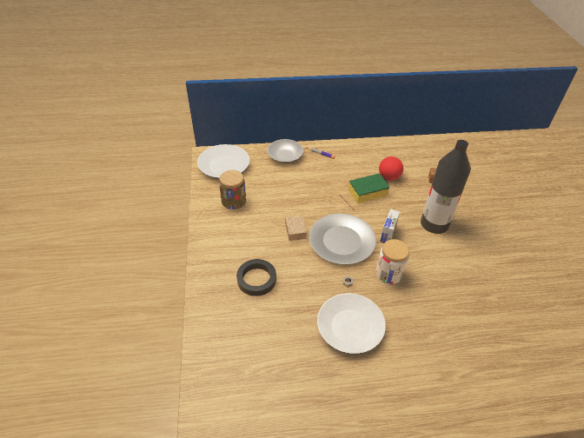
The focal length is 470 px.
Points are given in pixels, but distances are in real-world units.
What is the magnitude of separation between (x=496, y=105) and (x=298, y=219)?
1096 mm

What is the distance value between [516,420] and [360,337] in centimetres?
39.0

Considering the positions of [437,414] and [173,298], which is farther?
[173,298]

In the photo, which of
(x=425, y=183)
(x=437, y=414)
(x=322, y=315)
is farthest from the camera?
(x=425, y=183)

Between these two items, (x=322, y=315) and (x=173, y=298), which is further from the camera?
(x=173, y=298)

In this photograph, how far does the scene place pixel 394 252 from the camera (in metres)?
1.229

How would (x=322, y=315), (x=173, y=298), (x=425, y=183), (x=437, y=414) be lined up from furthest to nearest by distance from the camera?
1. (x=173, y=298)
2. (x=425, y=183)
3. (x=322, y=315)
4. (x=437, y=414)

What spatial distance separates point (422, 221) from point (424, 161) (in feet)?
1.041

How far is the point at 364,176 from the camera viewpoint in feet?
5.244

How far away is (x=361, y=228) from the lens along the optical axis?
141.9cm

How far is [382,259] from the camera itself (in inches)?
48.87

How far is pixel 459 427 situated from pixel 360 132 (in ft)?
4.104

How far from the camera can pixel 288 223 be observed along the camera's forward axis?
1.404 meters

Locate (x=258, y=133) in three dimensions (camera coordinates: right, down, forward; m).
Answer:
(-0.135, -0.348, 1.917)

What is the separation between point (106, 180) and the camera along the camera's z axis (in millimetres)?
2639

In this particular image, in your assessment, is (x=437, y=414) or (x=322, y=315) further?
(x=322, y=315)

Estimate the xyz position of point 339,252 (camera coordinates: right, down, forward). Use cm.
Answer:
(13.8, 9.7, 136.4)

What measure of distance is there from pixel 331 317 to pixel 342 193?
1.562ft

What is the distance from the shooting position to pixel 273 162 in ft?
5.382

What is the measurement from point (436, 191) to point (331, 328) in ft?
1.608

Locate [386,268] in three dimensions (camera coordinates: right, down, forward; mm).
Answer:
(252, 131, 1248)

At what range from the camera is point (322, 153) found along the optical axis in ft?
5.460

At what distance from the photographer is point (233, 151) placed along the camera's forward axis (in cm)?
165.9
